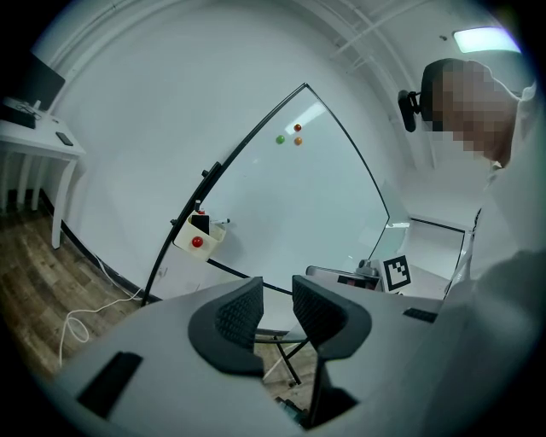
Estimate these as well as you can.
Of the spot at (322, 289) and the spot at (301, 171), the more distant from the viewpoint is the spot at (301, 171).
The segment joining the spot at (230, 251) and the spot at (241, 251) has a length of 4 cm.
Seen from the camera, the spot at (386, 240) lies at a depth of 125 cm.
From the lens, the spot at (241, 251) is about 49 cm away.
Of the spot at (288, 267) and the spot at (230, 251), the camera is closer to the spot at (230, 251).
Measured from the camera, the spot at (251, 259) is 52 cm away.
